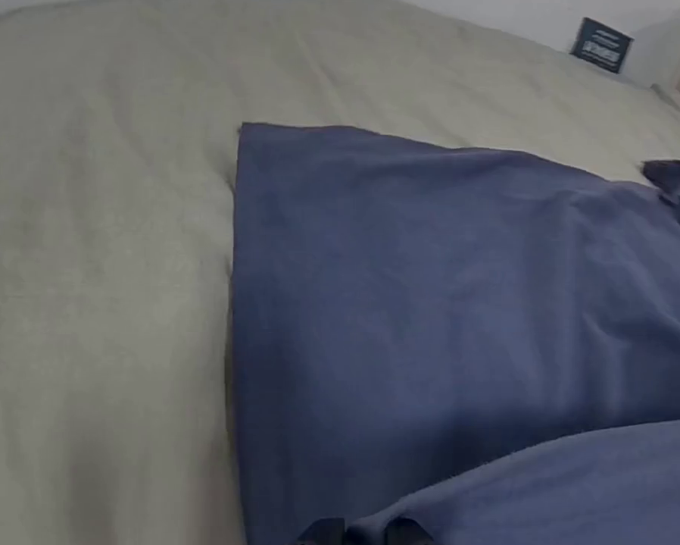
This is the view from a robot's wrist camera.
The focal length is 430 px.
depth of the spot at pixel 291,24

approx. 53.8 centimeters

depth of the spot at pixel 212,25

approx. 50.4 centimeters

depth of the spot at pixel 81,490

approx. 13.0 centimeters

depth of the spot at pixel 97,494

approx. 13.1 centimeters

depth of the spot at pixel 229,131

approx. 30.2 centimeters

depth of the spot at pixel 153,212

approx. 23.3 centimeters

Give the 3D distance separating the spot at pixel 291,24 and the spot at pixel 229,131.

approx. 33.7 centimeters

